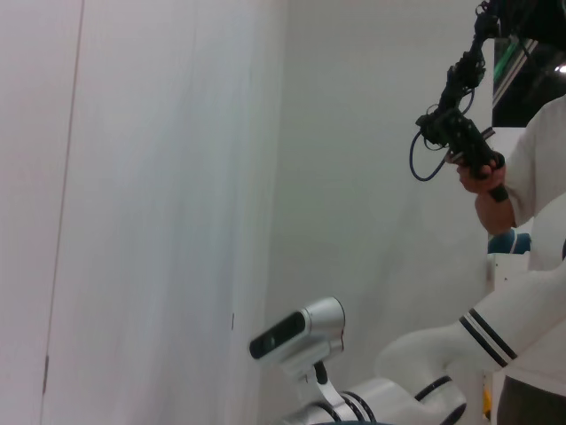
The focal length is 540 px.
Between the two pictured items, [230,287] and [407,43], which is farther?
[407,43]

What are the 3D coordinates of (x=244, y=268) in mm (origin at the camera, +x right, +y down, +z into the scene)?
(-98, 142, 1370)

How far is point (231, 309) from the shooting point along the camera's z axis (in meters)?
1.285

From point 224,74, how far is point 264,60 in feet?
1.054

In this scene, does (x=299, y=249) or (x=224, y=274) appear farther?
(x=299, y=249)

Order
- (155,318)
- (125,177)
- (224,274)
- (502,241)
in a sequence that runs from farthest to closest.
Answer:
1. (502,241)
2. (224,274)
3. (155,318)
4. (125,177)

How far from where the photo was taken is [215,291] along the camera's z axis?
1.163 m

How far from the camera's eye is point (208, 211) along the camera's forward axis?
1.090 meters

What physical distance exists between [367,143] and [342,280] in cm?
43.2

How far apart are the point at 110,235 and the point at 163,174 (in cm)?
17.5

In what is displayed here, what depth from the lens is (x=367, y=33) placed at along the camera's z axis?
5.599 ft

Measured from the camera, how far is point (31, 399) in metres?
0.599

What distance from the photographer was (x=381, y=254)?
165.2 centimetres

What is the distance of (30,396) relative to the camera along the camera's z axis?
1.958 feet

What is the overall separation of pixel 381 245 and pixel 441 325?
0.965 feet

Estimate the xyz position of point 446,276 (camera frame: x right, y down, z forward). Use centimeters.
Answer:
(49.2, 19.3, 163.8)

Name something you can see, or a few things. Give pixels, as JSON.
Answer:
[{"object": "black controller", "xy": [460, 143]}]

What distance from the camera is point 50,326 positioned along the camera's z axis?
2.038ft
